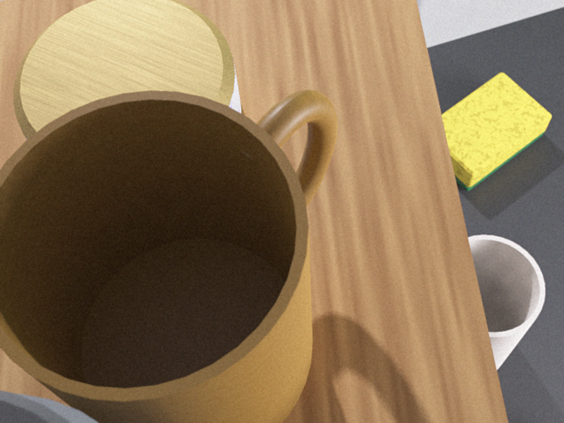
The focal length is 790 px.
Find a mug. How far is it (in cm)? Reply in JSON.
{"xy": [164, 256], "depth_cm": 29.7}
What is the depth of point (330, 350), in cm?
28.2
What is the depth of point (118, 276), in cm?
29.4
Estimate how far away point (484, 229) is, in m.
0.638
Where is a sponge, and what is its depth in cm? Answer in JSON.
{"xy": [491, 129], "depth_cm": 64.5}
